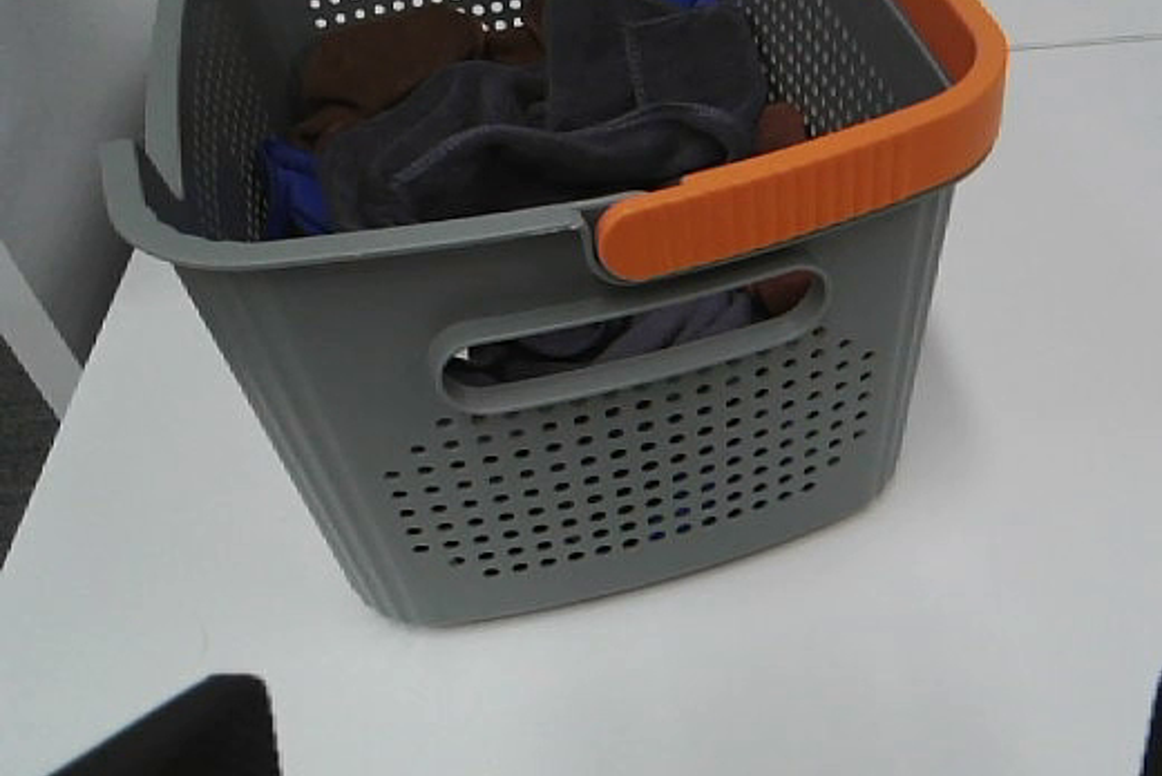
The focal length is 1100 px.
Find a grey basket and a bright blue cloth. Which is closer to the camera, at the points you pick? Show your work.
Grey basket: pixel (463, 506), depth ≈ 36.8 cm
Bright blue cloth: pixel (300, 211), depth ≈ 50.0 cm
Depths: 36.8 < 50.0
Closer to the camera: grey basket
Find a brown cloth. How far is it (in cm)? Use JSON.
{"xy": [365, 65], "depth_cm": 57.2}
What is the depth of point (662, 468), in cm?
38.0
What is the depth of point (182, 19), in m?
0.428
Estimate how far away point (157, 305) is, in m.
0.569
